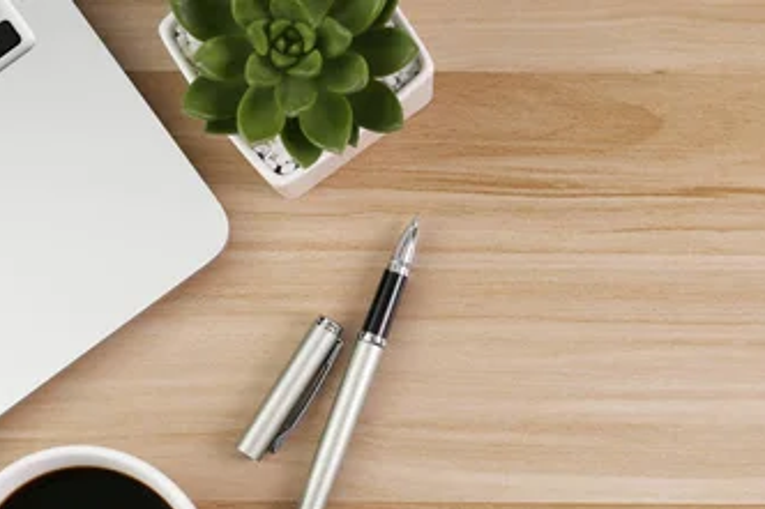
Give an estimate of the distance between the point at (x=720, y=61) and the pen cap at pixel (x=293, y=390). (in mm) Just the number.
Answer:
176
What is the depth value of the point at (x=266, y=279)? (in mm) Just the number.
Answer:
607
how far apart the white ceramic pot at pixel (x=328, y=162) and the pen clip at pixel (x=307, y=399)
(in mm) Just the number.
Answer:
76
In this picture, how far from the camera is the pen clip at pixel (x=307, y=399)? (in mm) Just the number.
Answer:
602
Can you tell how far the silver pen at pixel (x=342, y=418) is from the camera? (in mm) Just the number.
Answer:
597
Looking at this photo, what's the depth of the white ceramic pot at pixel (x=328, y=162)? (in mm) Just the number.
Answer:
596
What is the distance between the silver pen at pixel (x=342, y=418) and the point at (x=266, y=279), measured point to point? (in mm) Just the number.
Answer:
53
